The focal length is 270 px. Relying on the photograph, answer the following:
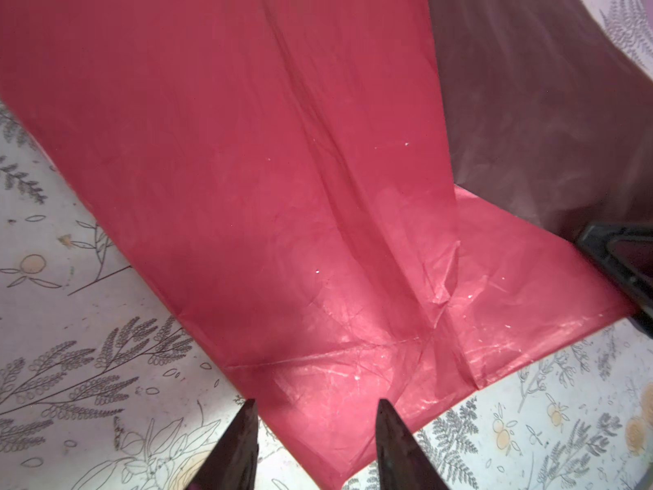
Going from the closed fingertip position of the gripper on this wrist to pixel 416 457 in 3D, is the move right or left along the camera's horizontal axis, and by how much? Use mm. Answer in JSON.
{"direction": "right", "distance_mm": 26}

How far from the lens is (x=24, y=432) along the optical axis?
0.350ft

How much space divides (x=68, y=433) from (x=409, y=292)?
6.90 inches

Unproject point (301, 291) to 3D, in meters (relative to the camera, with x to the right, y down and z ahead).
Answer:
(-0.014, 0.024, 0.147)

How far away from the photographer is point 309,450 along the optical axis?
0.143 metres

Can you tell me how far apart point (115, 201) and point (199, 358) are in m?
0.082

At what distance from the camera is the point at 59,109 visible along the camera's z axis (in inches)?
5.02

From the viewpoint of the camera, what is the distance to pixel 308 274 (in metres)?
0.148

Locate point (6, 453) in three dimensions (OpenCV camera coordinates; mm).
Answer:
(-131, 80, 104)

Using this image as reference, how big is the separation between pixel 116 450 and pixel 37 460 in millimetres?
28

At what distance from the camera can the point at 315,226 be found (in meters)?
0.149

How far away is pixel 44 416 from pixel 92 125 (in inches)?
4.88

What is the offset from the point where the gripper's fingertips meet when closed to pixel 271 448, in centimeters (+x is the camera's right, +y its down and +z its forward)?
(-2.5, 4.4, 4.6)

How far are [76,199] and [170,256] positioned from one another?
4.7cm

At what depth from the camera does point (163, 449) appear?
12.3 cm

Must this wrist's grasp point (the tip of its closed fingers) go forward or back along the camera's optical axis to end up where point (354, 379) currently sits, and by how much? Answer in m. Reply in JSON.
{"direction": "forward", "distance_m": 0.062}

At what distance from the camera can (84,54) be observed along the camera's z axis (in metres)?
0.132

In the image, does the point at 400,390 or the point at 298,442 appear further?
the point at 400,390

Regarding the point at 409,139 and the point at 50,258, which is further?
the point at 409,139

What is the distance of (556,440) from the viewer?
0.212 meters

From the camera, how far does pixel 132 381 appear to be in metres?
0.122

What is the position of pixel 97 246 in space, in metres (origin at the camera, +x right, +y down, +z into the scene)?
(-0.108, 0.001, 0.125)

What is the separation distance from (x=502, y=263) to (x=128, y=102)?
24.2 cm

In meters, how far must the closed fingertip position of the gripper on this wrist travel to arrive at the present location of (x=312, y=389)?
0.059

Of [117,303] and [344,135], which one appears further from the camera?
[344,135]
